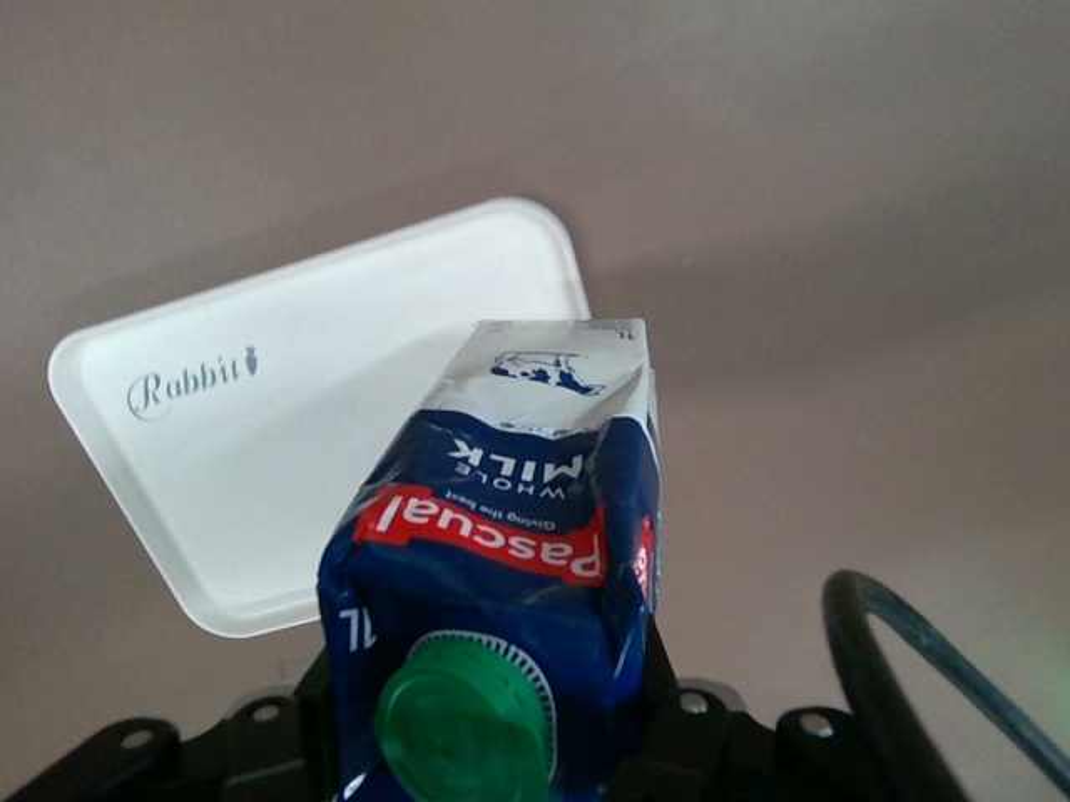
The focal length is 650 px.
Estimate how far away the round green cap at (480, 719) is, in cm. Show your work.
Actual size ≈ 3.0 cm
Edge pixels: (375, 719), (545, 719)
Size in pixels = 545 - 375 = 170 px
Depth = focal length · actual size / size in pixels = 650 · 3.0 / 170 = 11.5 cm
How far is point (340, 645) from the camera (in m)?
0.120
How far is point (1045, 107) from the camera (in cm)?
33.0
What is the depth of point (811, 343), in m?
0.374
